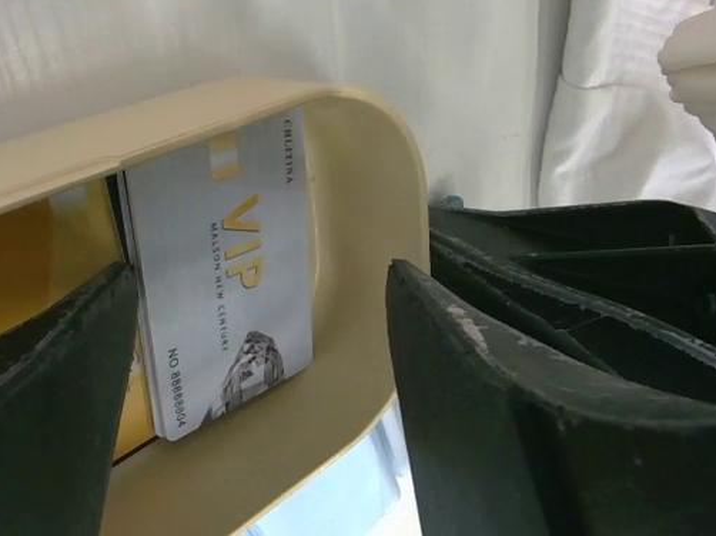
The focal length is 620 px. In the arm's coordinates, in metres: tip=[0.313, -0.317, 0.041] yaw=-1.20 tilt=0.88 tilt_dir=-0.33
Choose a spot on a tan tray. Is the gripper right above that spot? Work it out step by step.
Tan tray: at (197, 485)
Going straight down, the gripper lands at: (222, 255)
Gap right in the picture ≈ -0.017 m
Gap up in the picture ≈ -0.057 m
Picture right, in the arm's axes = (cos(yaw), sin(yaw)) = (cos(-1.20), sin(-1.20)) = (0.362, -0.932)
Picture up, in the arm's axes = (-sin(yaw), cos(yaw)) = (0.932, 0.362)
Move = gap right × picture right + gap up × picture up = -0.017 × (0.362, -0.932) + (-0.057) × (0.932, 0.362) = (-0.059, -0.005) m
New position = tip + move = (0.313, -0.317) + (-0.059, -0.005) = (0.254, -0.322) m
Distance to move = √((-0.059)² + (-0.005)²) = 0.059 m
Lined up (within 0.02 m)? 0.059 ≥ 0.02, so no
